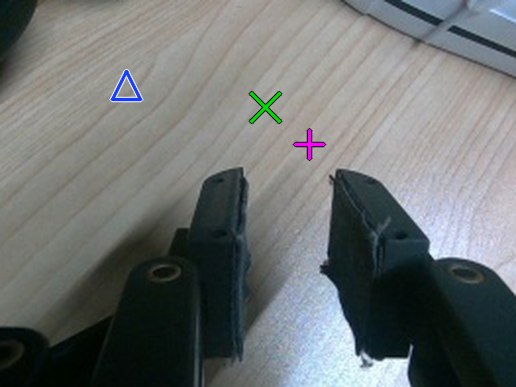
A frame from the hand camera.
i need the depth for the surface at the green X Looks like 15.0 cm.
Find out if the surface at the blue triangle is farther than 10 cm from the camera Yes.
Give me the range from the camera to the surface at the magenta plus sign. Estimated at 14.8 cm.
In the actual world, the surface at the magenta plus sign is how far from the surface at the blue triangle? About 6.6 cm.
